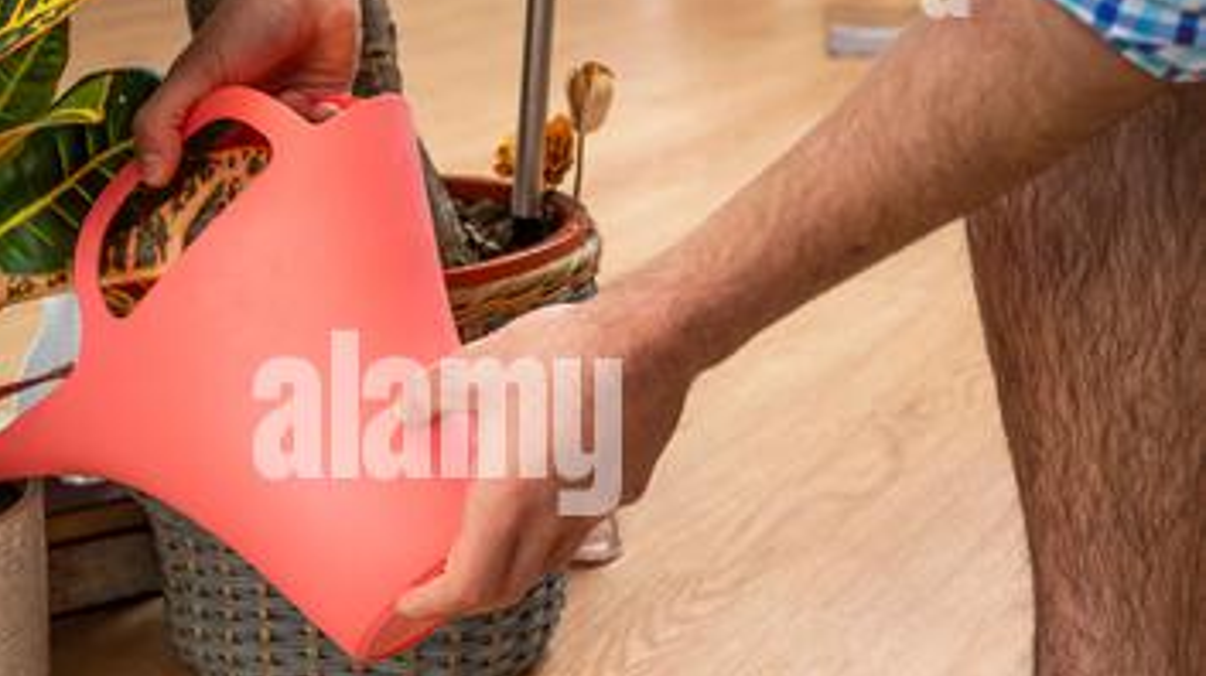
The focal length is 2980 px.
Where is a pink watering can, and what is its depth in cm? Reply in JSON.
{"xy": [251, 322], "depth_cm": 133.0}
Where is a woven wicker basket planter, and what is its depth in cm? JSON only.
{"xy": [288, 643], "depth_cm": 151.0}
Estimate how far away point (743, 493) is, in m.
1.833
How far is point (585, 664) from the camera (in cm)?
160.3
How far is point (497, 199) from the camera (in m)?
1.633
